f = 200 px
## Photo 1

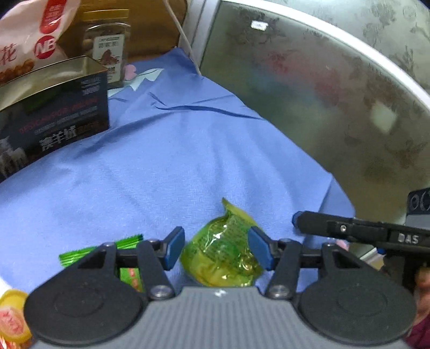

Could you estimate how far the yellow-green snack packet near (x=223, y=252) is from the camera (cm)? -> 14.3 cm.
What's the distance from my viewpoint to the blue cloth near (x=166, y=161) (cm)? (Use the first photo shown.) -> 22.4 cm.
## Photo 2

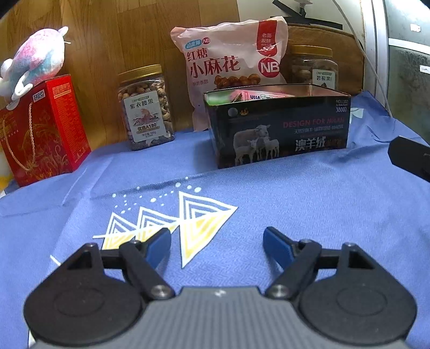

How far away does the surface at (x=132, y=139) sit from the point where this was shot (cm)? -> 35.6 cm.
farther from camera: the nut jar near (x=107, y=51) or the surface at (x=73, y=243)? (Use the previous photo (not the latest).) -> The nut jar near (x=107, y=51).
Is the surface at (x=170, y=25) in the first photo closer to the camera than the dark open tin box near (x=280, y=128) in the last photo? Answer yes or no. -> No.
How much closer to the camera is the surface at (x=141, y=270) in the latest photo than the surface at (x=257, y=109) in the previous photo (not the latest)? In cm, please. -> 39.5 cm.
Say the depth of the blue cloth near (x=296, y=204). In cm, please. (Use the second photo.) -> 18.5 cm.
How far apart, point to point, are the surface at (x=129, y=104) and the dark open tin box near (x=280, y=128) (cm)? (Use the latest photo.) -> 26.3 cm.
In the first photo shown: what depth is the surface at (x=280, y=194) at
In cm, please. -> 24.2 cm.
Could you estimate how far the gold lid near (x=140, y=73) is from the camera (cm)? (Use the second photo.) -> 29.9 cm.
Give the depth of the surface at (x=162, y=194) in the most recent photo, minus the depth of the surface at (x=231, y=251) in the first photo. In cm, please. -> 7.5 cm.
